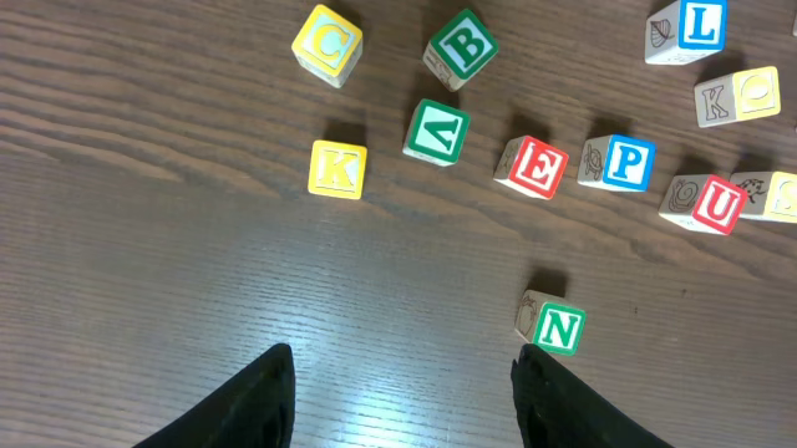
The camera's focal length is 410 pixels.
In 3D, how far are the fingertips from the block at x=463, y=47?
Around 7.6 in, I'd say.
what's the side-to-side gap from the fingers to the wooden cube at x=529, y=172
Approximately 3.0 in to the right.
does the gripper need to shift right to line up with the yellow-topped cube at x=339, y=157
No
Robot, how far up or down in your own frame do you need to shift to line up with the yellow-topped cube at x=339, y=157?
About 0.2 in up.
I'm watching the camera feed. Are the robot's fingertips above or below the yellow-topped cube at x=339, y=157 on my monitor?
The robot's fingertips appear below the yellow-topped cube at x=339, y=157 in the picture.
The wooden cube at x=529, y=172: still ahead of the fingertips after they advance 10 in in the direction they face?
No
